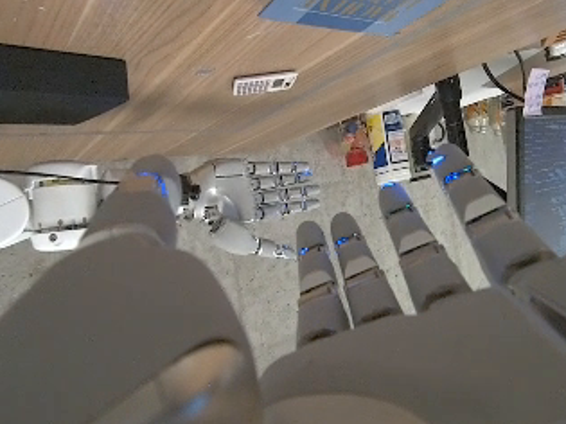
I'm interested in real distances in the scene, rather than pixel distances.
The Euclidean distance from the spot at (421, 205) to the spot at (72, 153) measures 52.2 inches.
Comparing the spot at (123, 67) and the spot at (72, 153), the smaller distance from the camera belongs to the spot at (123, 67).
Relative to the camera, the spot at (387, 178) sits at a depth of 47.2 inches.
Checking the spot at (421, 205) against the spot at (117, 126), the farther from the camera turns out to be the spot at (421, 205).
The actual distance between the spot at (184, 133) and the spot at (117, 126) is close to 5.9 inches.
